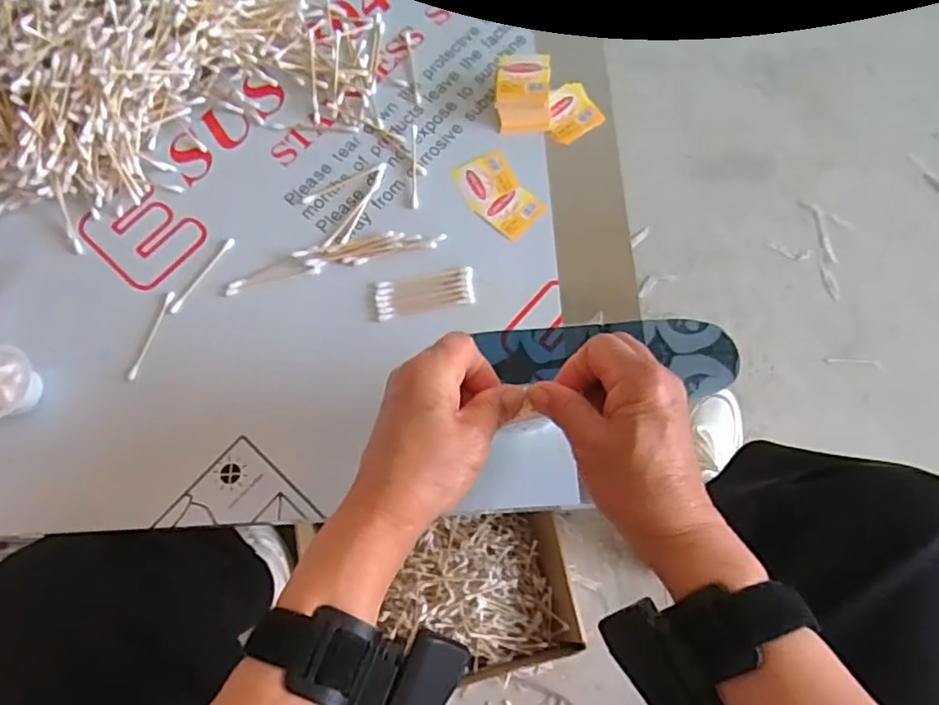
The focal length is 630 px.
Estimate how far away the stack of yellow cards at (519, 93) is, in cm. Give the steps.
Edges: (522, 55), (522, 133)
True span: about 6.2 cm
Apparent span = 133 - 55 = 78 px
Depth = focal length * true span / apparent span = 630 * 6.2 / 78 = 50.1 cm
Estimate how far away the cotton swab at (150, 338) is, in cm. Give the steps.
Edges: (171, 290), (129, 381)
True span: about 7.4 cm
Apparent span = sqrt((171 - 129)^2 + (381 - 290)^2) = 100 px
Depth = focal length * true span / apparent span = 630 * 7.4 / 100 = 46.6 cm
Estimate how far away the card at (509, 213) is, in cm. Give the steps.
Edges: (528, 191), (493, 228)
True span: about 3.9 cm
Apparent span = sqrt((528 - 493)^2 + (228 - 191)^2) = 51 px
Depth = focal length * true span / apparent span = 630 * 3.9 / 51 = 48.2 cm
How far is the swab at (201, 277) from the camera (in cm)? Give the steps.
Edges: (233, 238), (169, 313)
True span: about 7.6 cm
Apparent span = sqrt((233 - 169)^2 + (313 - 238)^2) = 99 px
Depth = focal length * true span / apparent span = 630 * 7.6 / 99 = 48.4 cm
